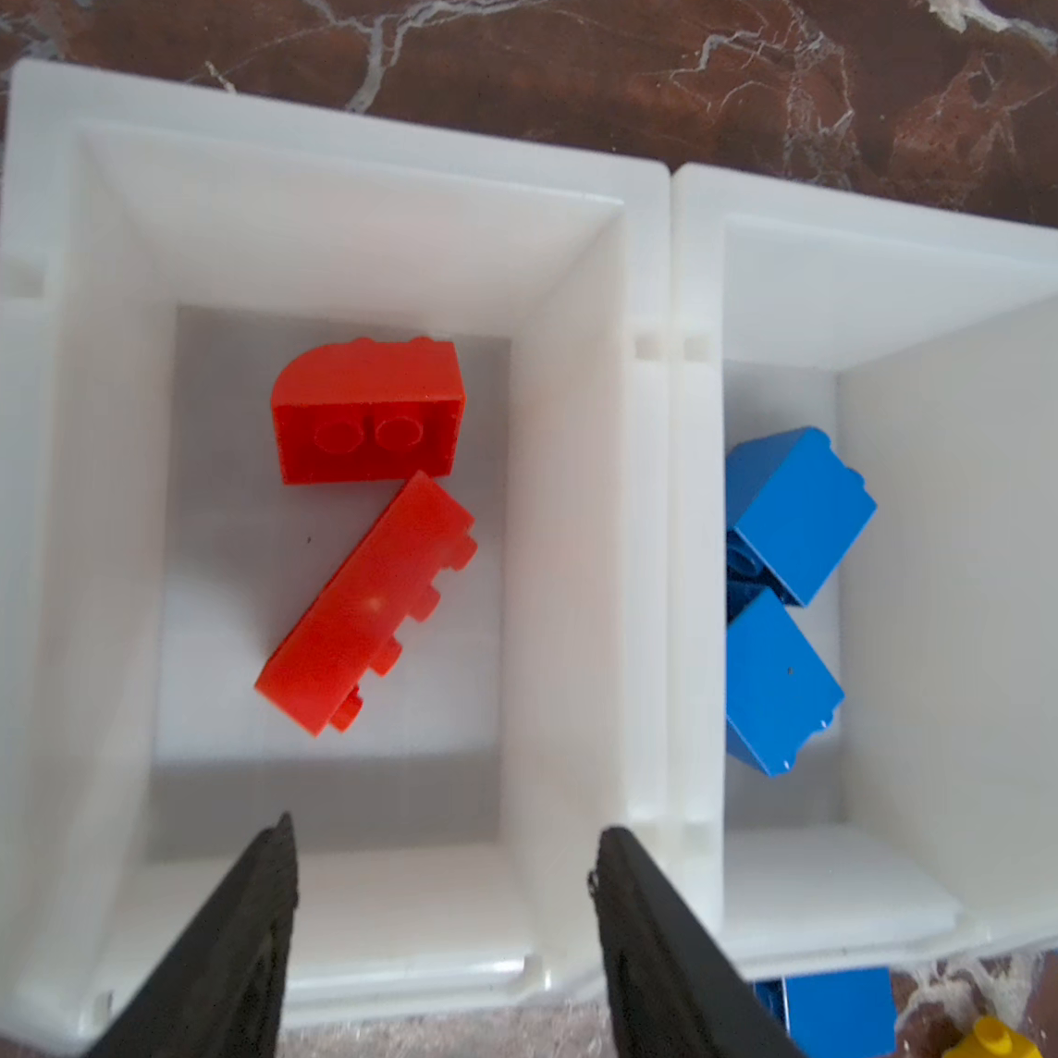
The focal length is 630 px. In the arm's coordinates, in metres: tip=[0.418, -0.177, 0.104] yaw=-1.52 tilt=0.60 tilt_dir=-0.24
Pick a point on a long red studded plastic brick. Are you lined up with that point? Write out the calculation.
Long red studded plastic brick: at (340, 640)
Where the gripper would land if it went straight down: (380, 728)
Error right in the image ≈ -0.013 m
Error up in the image ≈ 0.028 m
Image right, in the arm's axes = (cos(yaw), sin(yaw)) = (cos(-1.52), sin(-1.52)) = (0.051, -0.999)
Image up, in the arm's axes = (-sin(yaw), cos(yaw)) = (0.999, 0.051)
Move = error right × image right + error up × image up = -0.013 × (0.051, -0.999) + 0.028 × (0.999, 0.051) = (0.027, 0.014) m
New position = tip + move = (0.418, -0.177) + (0.027, 0.014) = (0.445, -0.163) m
Length of the move = √(0.027² + 0.014²) = 0.030 m
Lined up (within 0.02 m)? 0.030 ≥ 0.02, so no
